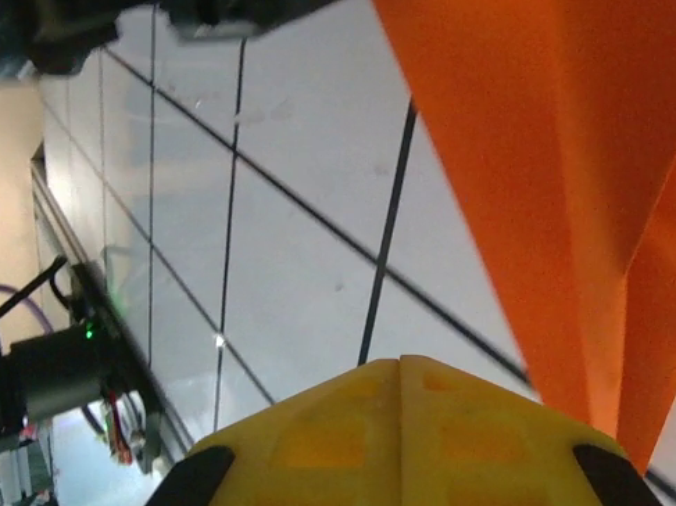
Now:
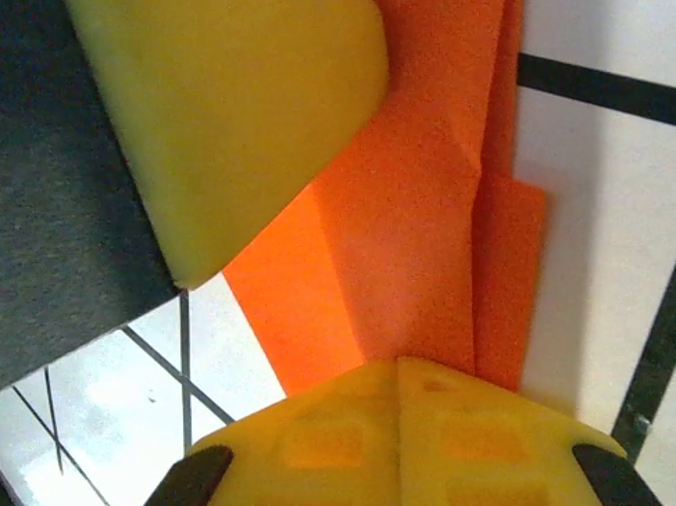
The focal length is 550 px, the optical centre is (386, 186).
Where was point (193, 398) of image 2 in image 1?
[388, 286]
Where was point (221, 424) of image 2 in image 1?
[411, 302]
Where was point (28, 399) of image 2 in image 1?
[198, 301]
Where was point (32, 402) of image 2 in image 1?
[203, 303]
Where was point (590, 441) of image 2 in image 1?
on the gripper
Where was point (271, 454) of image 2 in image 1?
on the gripper
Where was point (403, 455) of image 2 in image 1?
on the gripper
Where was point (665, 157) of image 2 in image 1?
out of view
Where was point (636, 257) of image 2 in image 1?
out of view
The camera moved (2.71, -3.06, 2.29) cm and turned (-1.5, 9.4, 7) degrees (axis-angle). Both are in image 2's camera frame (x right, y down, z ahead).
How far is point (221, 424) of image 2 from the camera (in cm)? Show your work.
Same point in image 1: (411, 302)
Lens distortion: small
Without the rotation = (411, 302) rotated by (1.5, -9.4, -7) degrees = (334, 289)
Shift in y = 289 - 424 = -135 px
Pixels from centre = 289 - 186 = 103 px
Depth = (focal length · move down - pixels from centre · move ahead) / shift = (550 · (-3.06) - 103 · 2.29) / (-135) = (-1683 - 235.87) / (-135) = -1918.87 / (-135) = 14.2 cm
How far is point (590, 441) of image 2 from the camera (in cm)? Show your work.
Same point in image 1: it moves with the camera, so can't triangulate
Depth by eye ≈ 6.4 cm
